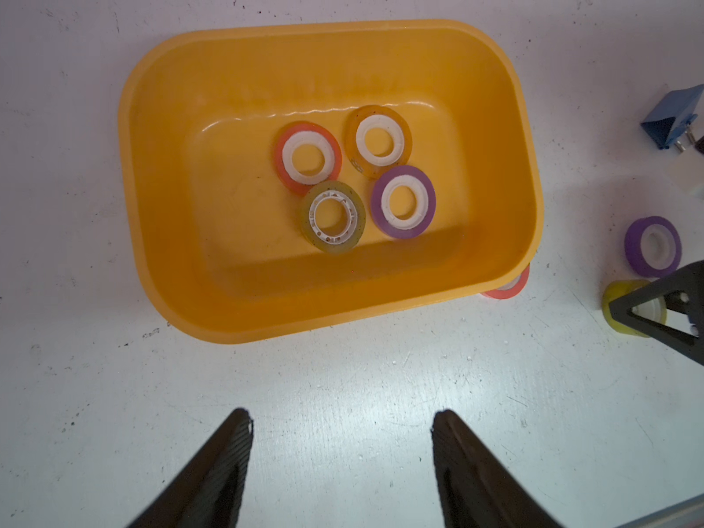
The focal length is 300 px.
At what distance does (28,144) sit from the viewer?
0.196 m

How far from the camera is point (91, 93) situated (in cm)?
20.5

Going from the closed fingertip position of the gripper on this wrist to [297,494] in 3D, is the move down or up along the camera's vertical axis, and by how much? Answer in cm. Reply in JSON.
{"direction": "down", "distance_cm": 11.1}

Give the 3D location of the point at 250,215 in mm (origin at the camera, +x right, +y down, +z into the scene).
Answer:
(-78, -35, 223)

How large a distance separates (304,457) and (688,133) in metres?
0.455

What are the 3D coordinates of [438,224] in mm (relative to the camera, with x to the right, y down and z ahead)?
(72, -31, 252)

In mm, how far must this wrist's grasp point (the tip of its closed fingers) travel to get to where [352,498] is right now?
177

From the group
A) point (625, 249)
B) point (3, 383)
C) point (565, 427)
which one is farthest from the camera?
point (625, 249)

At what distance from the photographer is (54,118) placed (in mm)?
200

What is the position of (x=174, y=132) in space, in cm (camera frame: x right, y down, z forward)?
(-12.3, -8.5, 19.8)

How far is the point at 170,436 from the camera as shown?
0.670ft

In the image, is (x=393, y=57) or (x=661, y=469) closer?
(x=393, y=57)

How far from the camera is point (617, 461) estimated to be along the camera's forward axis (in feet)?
0.898

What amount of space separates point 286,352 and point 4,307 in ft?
0.623

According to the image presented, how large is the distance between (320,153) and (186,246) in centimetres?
12.0

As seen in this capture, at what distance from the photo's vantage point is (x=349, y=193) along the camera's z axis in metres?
0.214

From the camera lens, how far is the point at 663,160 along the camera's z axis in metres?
0.301

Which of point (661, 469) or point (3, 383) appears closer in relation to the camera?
point (3, 383)

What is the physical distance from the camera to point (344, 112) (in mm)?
241

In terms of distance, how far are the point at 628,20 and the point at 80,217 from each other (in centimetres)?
51.8

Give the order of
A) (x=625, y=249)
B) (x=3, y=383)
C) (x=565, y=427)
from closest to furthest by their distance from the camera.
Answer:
(x=3, y=383)
(x=565, y=427)
(x=625, y=249)

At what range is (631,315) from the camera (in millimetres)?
256

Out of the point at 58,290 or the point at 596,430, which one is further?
the point at 596,430

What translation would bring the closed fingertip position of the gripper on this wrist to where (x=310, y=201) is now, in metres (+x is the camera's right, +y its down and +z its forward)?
(-0.026, -0.091, 0.113)

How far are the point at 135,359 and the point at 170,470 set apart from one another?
3.01 inches

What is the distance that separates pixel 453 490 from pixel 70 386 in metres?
0.246

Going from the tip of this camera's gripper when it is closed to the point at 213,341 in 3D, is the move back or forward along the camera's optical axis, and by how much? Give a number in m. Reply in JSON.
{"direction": "forward", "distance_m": 0.058}
